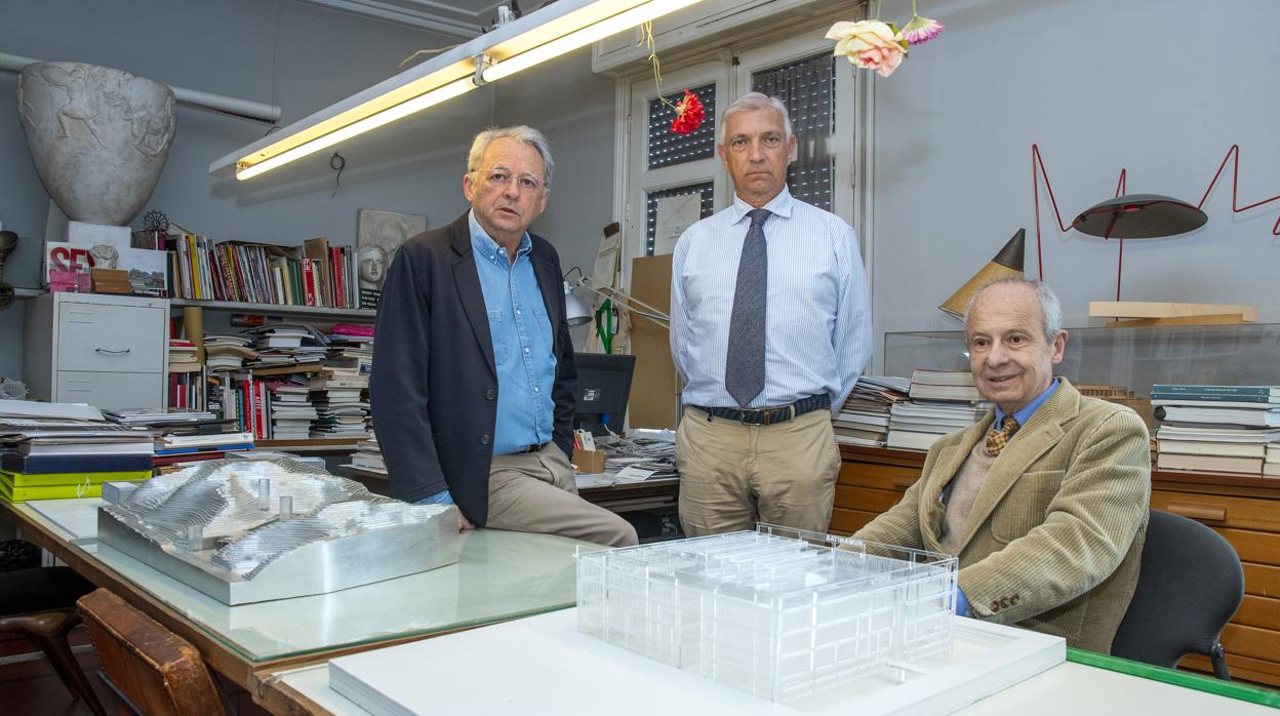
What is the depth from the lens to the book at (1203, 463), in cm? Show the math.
Opposite edges: (1155, 461), (1263, 467)
Actual size parallel to the image plane ~ 29.2 cm
Size in pixels = sqrt((1263 - 1155)**2 + (467 - 461)**2) = 108 px
Focal length ~ 940 px
Depth = focal length * actual size / size in pixels = 940 * 29.2 / 108 = 254.1 cm
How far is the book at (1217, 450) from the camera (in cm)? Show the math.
Opposite edges: (1156, 446), (1265, 451)
Actual size parallel to the image plane ~ 29.8 cm
Size in pixels = sqrt((1265 - 1156)**2 + (451 - 446)**2) = 109 px
Depth = focal length * actual size / size in pixels = 940 * 29.8 / 109 = 257.0 cm
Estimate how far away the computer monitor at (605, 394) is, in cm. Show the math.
Opposite edges: (604, 353), (604, 435)
Actual size parallel to the image plane ~ 33.0 cm
Size in pixels = 435 - 353 = 82 px
Depth = focal length * actual size / size in pixels = 940 * 33.0 / 82 = 378.3 cm
